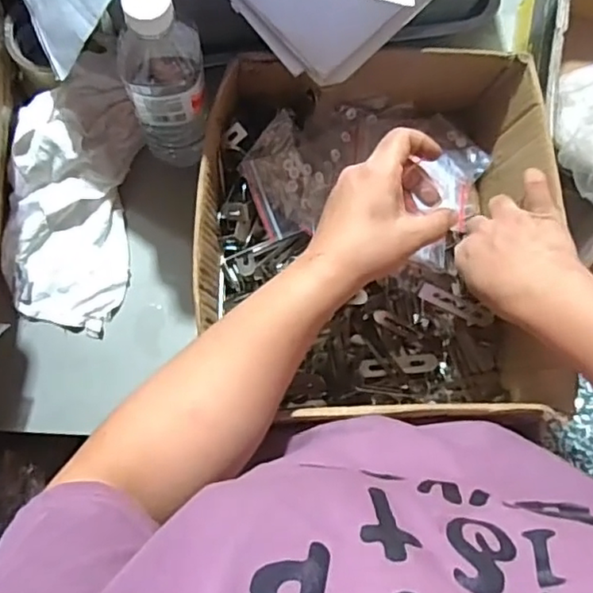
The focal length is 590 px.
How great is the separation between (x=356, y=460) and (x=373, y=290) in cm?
19.8

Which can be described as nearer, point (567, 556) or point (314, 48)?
point (567, 556)

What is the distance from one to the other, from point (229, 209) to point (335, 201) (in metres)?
0.113

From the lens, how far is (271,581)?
0.239 meters

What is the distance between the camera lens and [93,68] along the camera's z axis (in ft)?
1.709

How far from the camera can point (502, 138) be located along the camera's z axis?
53.7 centimetres

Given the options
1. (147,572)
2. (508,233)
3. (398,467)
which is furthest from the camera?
(508,233)

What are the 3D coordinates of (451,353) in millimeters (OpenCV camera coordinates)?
(139, 51, 553)

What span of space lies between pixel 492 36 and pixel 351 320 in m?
0.336

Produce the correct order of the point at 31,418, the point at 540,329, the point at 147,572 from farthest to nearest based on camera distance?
the point at 31,418 > the point at 540,329 > the point at 147,572

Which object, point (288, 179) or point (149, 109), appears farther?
point (288, 179)

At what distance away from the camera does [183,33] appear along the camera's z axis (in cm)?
41.5

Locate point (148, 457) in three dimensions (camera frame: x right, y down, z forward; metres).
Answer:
(-0.088, 0.095, 0.354)

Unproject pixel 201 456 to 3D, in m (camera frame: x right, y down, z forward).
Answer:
(-0.057, 0.095, 0.359)

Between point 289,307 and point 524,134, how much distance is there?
0.271 m

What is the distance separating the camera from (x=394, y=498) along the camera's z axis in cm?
28.8

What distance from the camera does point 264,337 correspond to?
381 millimetres

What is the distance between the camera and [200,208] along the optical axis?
456mm

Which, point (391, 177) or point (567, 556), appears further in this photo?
point (391, 177)

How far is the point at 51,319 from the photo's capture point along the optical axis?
550 millimetres

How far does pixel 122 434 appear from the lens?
36.3 cm

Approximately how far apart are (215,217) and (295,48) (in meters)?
0.144

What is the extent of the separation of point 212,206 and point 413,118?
224mm
